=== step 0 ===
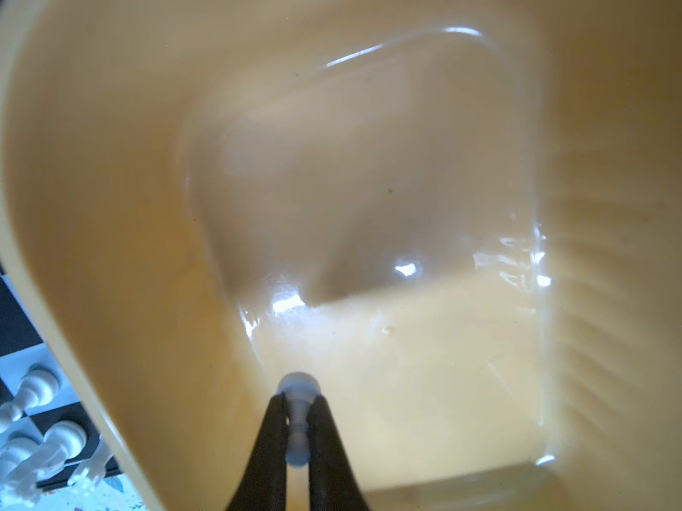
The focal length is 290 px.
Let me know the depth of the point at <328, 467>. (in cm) 6.5cm
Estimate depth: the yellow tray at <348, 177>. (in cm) 11.4cm
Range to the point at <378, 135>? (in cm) 11.0cm
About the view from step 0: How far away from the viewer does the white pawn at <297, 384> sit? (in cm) 9.5cm
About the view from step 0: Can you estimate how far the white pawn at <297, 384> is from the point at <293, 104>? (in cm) 9.3cm
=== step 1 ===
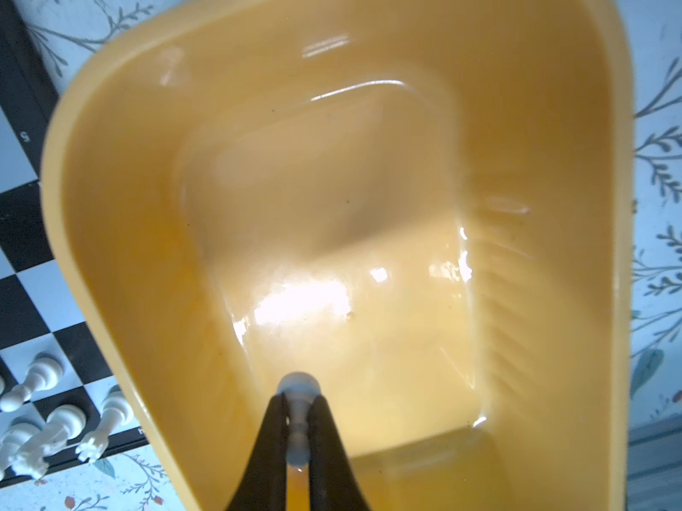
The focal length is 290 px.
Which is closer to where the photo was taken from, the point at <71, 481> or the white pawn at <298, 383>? the white pawn at <298, 383>
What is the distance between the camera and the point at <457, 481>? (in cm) 18.8cm
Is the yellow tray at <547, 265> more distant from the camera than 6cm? yes
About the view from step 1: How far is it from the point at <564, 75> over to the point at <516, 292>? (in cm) 8.5cm
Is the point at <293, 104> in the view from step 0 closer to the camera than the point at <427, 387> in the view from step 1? yes
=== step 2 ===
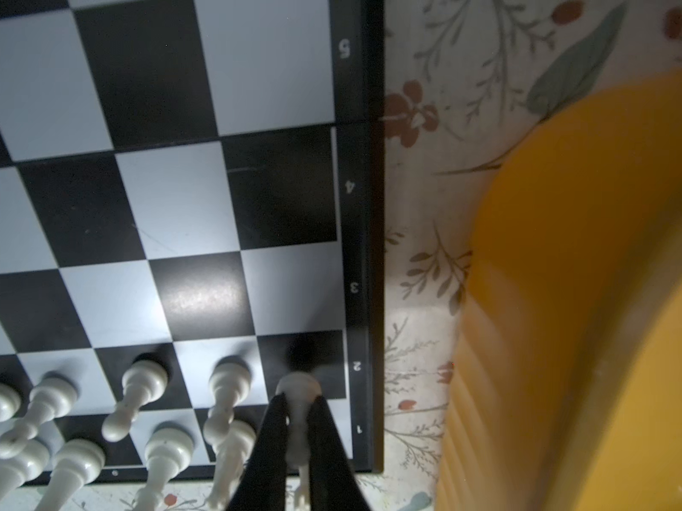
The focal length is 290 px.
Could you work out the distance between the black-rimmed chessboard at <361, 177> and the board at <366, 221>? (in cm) 1.3cm
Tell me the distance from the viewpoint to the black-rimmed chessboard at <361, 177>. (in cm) 8.6cm
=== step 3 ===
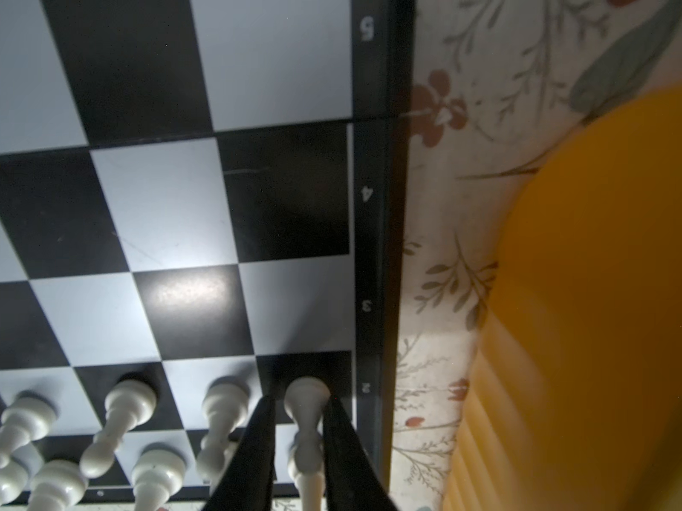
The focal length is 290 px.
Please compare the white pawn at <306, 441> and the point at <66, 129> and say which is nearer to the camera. the point at <66, 129>
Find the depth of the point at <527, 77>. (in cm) 8.4cm
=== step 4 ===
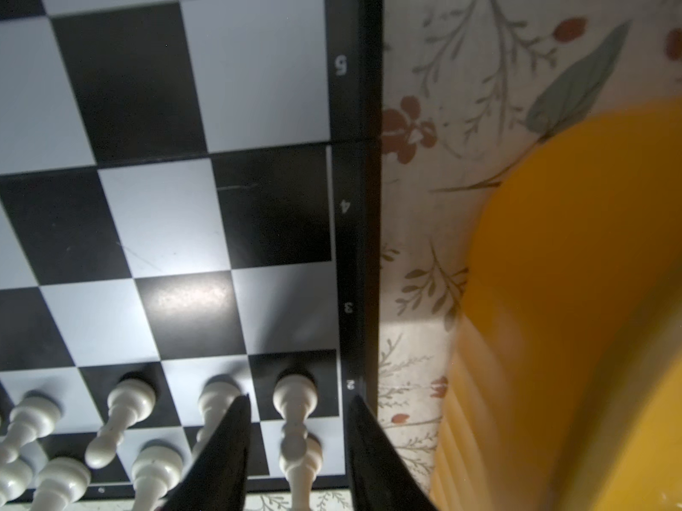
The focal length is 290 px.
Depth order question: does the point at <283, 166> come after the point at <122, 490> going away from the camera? no
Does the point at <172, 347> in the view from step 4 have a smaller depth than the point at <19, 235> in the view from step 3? no
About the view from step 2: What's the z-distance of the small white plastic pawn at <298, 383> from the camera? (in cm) 9.3cm
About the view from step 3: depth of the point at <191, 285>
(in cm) 7.9cm
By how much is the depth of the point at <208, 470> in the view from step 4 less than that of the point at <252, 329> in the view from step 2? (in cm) 4.1cm
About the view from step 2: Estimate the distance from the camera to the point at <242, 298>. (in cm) 9.6cm
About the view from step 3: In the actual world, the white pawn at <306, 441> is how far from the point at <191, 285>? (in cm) 5.6cm
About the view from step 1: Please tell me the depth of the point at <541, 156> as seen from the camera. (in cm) 11.0cm
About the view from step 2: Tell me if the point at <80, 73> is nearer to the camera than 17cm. yes
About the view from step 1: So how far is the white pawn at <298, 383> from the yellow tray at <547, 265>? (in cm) 10.4cm
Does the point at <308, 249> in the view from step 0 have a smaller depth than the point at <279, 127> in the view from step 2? no
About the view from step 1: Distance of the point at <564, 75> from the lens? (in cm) 9.1cm
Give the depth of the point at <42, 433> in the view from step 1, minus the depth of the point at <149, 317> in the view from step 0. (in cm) 4.0cm
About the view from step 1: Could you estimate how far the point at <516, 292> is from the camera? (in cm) 14.4cm
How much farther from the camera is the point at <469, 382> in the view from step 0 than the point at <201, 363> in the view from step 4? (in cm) 5.0cm
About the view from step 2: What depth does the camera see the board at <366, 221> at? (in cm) 9.1cm
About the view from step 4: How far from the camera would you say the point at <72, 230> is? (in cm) 7.5cm
